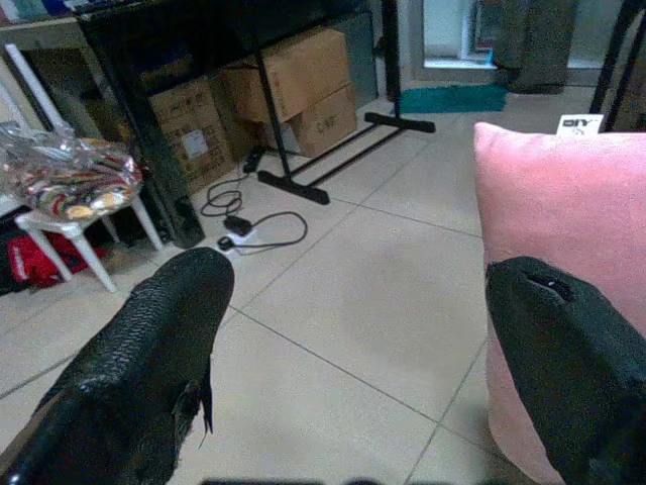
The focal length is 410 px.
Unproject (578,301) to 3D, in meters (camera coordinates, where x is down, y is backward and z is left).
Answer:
(0.011, -0.075, -0.045)

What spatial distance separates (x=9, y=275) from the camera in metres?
1.248

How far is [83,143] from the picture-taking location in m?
1.041

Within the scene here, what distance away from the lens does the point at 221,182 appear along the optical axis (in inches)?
64.33

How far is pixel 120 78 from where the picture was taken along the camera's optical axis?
3.407 ft

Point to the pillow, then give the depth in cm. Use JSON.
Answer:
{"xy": [559, 211], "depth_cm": 31.3}

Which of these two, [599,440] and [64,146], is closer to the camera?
[599,440]

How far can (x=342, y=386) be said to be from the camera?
2.839 feet

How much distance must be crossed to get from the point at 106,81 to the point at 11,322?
0.741 m

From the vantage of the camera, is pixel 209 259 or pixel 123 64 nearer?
pixel 209 259

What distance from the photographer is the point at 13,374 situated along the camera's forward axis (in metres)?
1.022

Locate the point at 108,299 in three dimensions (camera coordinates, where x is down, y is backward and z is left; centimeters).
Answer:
(16.7, -118.6, 64.2)

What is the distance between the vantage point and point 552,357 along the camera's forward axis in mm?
75

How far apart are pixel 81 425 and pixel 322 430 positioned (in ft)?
2.670

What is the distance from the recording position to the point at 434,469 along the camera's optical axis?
71.6cm

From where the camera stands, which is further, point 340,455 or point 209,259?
point 340,455

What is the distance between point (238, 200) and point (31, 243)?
644 millimetres

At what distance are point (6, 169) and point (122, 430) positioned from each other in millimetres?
1312
